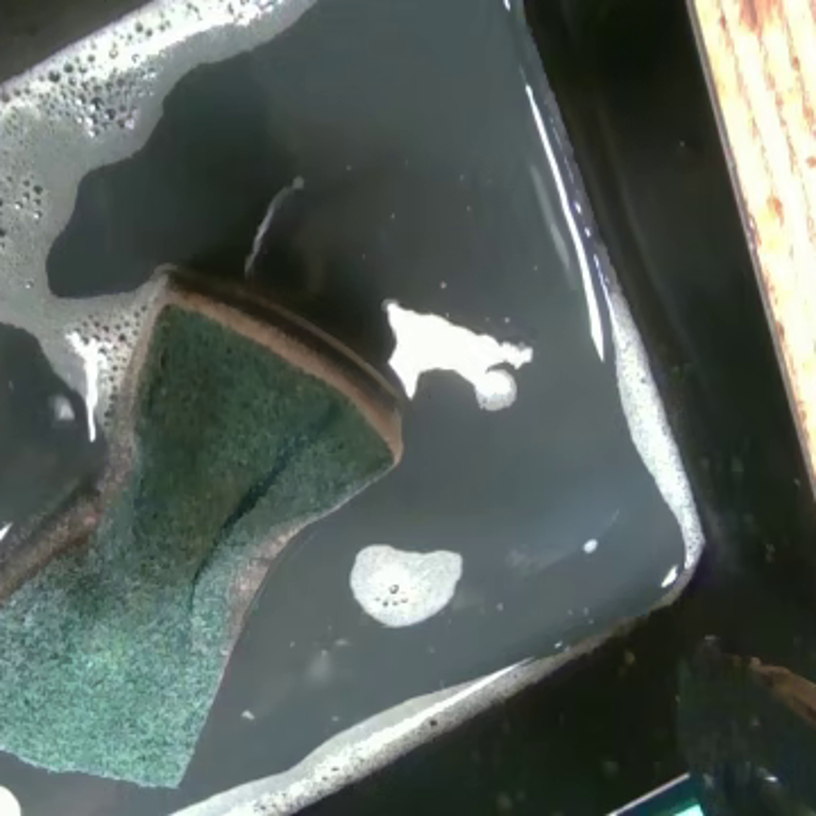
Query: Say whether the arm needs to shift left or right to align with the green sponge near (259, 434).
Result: I'm going with left.
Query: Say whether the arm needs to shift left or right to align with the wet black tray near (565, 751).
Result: I'm going with right.
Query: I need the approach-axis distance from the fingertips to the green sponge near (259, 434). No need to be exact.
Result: Roughly 4 centimetres ahead of the tips.
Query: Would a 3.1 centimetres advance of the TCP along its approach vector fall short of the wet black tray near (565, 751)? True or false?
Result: True
